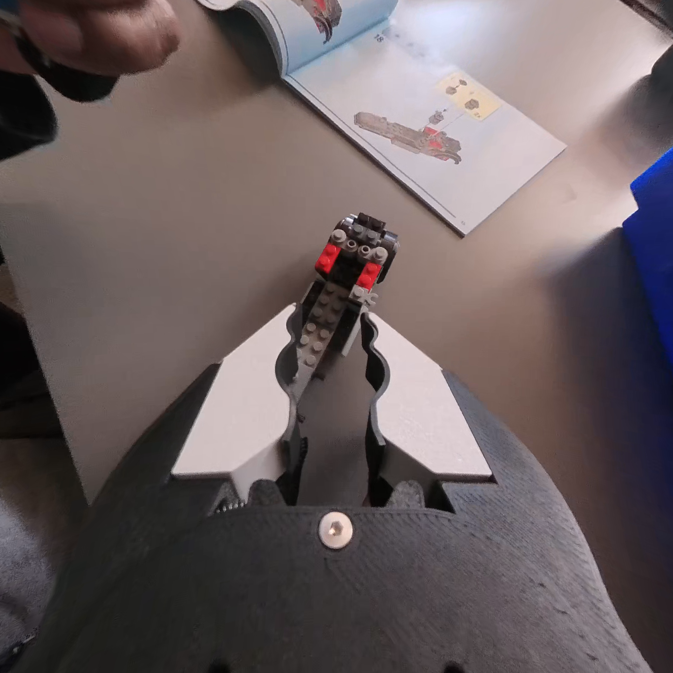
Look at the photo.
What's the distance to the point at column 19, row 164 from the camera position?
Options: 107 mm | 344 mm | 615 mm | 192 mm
192 mm
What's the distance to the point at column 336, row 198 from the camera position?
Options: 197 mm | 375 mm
197 mm
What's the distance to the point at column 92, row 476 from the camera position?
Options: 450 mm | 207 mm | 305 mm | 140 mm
140 mm
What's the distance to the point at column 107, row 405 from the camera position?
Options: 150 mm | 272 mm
150 mm
